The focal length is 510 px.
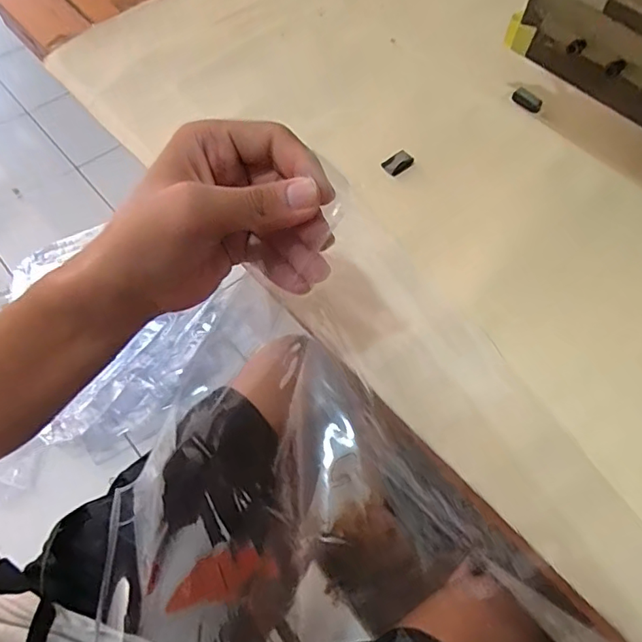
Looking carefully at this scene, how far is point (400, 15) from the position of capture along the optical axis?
48.6cm

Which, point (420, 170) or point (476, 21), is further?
point (476, 21)

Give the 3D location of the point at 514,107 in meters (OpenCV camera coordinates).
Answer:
(0.159, -0.175, 0.421)

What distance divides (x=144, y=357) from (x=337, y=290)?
886mm

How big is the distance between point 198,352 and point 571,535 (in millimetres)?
993

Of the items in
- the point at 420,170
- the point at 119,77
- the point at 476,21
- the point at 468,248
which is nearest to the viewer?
the point at 468,248

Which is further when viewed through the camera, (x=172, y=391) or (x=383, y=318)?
(x=172, y=391)

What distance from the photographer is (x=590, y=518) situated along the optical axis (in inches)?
10.09

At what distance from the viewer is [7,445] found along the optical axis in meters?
0.331

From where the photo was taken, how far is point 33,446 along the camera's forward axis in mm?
1093

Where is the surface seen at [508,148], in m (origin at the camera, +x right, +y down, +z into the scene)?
(0.147, -0.136, 0.402)

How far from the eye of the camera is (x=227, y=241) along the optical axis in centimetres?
24.0

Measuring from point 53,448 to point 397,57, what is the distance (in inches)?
40.85

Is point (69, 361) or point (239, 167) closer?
point (239, 167)

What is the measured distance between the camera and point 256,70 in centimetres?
43.7

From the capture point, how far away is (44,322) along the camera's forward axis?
0.859ft

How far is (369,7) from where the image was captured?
1.607 feet

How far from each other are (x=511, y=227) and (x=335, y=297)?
137 millimetres

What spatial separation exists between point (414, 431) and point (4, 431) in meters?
0.249

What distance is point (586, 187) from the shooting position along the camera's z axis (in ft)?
1.231

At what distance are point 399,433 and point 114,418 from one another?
37.44 inches

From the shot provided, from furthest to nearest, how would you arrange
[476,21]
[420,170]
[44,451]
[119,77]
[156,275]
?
1. [44,451]
2. [476,21]
3. [119,77]
4. [420,170]
5. [156,275]

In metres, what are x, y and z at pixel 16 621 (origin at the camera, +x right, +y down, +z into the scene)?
(-0.242, 0.239, 0.408)
